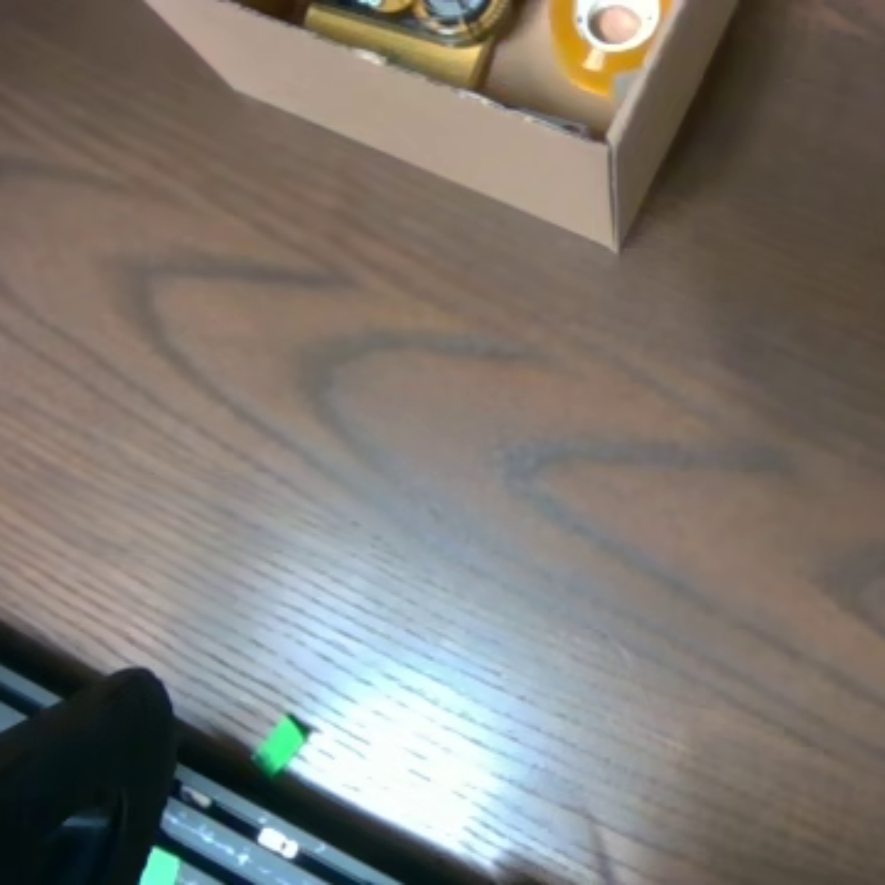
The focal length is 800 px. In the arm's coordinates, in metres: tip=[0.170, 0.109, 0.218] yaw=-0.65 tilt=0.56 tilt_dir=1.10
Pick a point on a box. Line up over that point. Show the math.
Box: pixel (566, 173)
Spot straight below the gripper: (604, 594)
Offset right in the image ≈ -0.010 m
Offset up in the image ≈ 0.145 m
Image right, in the arm's axes = (cos(yaw), sin(yaw)) = (cos(-0.65), sin(-0.65)) = (0.796, -0.605)
Image up, in the arm's axes = (-sin(yaw), cos(yaw)) = (0.605, 0.796)
Move = offset right × image right + offset up × image up = -0.010 × (0.796, -0.605) + 0.145 × (0.605, 0.796) = (0.080, 0.121) m
New position = tip + move = (0.170, 0.109) + (0.080, 0.121) = (0.250, 0.230) m
Distance to move = √(0.080² + 0.121²) = 0.145 m
Lined up before moving (within 0.02 m)? 0.145 ≥ 0.02, so no
